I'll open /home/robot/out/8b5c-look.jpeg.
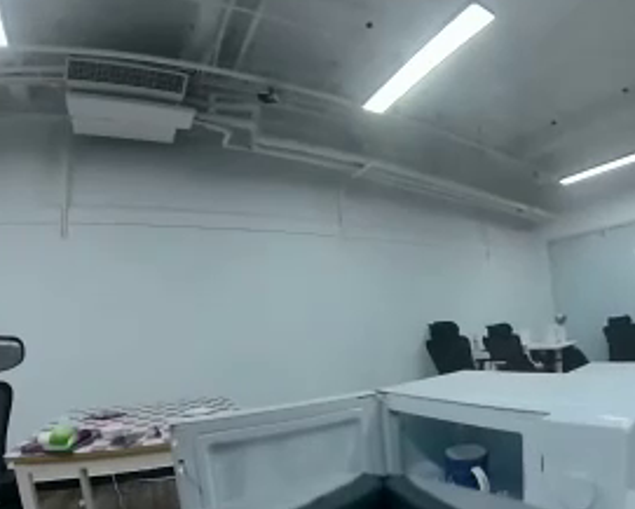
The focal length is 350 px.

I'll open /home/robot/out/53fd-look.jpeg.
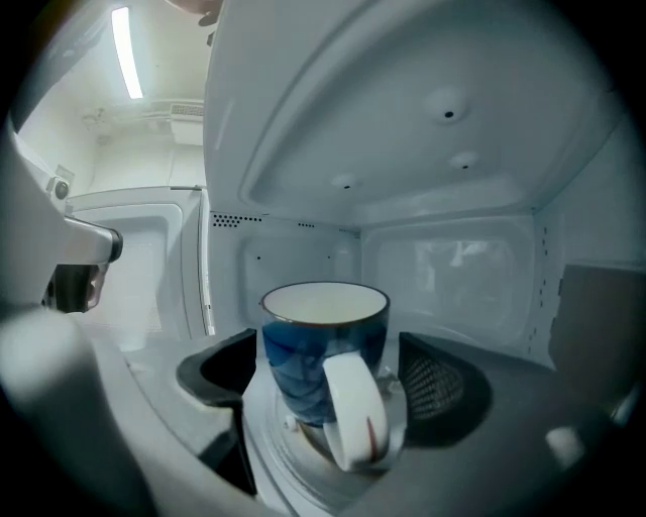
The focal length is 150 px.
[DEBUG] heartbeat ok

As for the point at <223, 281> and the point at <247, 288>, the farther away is the point at <247, 288>.
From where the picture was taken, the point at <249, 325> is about 0.2 m away.
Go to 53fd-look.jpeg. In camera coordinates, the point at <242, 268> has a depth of 0.2 m.
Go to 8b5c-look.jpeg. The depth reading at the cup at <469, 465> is 0.5 m.
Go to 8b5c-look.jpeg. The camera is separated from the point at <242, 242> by 3.6 m.
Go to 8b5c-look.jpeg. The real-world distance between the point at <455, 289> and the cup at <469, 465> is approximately 4.5 m.
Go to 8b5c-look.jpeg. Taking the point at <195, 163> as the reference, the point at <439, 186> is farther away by 0.7 m.
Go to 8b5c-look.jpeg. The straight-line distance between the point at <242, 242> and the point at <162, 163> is 1.1 m.
